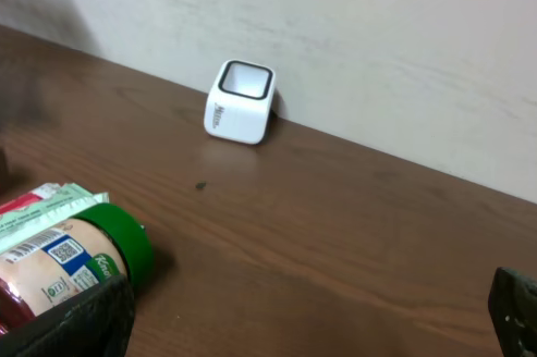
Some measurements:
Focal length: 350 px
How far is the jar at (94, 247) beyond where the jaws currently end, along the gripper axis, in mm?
Approximately 109 millimeters.
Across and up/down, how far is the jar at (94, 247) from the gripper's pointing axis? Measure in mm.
133 millimeters to the left, then 63 millimeters down.
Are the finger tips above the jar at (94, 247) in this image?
No.
